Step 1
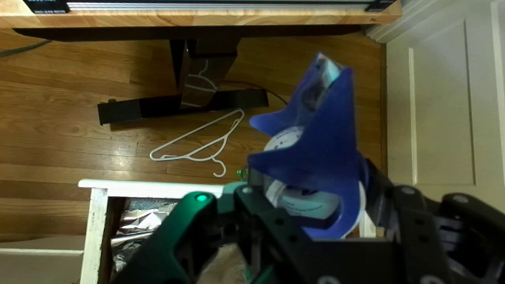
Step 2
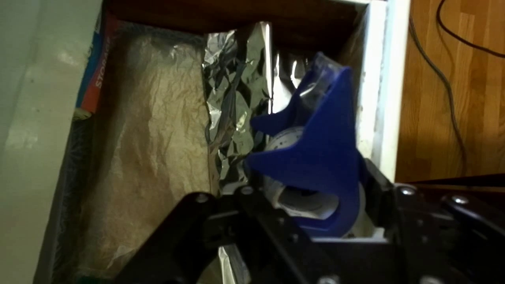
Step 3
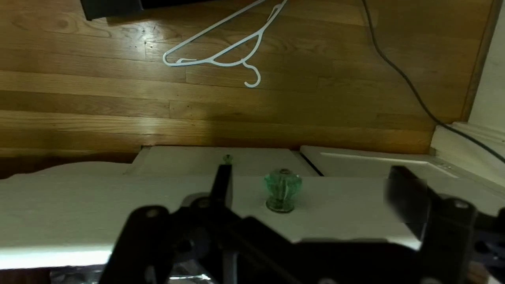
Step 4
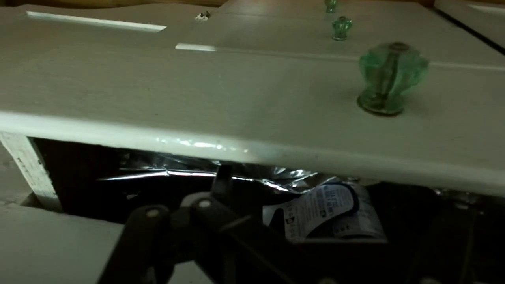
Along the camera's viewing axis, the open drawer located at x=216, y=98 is 6.2 inches out.
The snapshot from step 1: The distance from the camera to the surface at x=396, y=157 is 53.8 inches.
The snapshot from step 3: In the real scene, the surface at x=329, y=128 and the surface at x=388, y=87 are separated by 9.5 inches, point to point.
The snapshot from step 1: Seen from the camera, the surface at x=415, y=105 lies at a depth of 51.3 inches.
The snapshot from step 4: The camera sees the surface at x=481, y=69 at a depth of 14.2 inches.
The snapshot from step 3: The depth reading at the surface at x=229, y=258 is 3.8 inches.
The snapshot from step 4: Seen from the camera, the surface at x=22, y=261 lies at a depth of 6.0 inches.
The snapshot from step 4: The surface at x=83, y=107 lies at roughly 5.8 inches from the camera.
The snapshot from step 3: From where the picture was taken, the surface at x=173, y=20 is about 31.9 inches away.
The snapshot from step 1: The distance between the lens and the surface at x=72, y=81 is 43.6 inches.
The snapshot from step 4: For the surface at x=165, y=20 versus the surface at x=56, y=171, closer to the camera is the surface at x=56, y=171.
